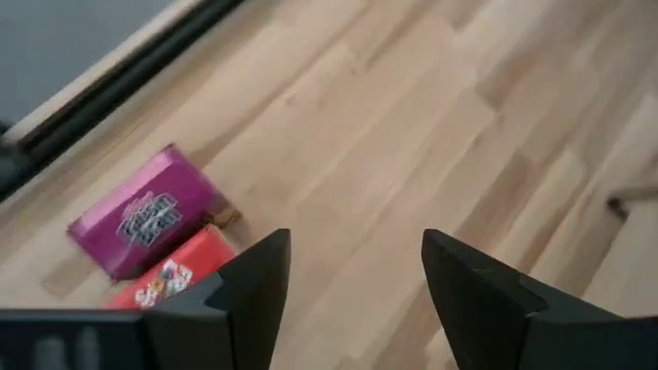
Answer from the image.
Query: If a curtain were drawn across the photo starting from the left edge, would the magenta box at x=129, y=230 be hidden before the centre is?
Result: Yes
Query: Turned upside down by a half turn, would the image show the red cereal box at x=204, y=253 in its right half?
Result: Yes
